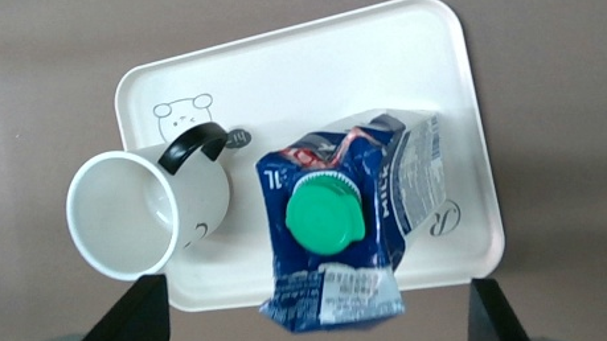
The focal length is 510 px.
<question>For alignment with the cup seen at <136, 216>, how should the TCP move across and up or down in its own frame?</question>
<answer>Go 6.7 inches to the left and 2.5 inches down.</answer>
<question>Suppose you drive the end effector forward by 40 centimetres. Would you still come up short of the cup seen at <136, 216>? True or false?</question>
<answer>false</answer>
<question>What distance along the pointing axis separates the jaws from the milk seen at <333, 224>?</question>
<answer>Approx. 1.8 inches.</answer>
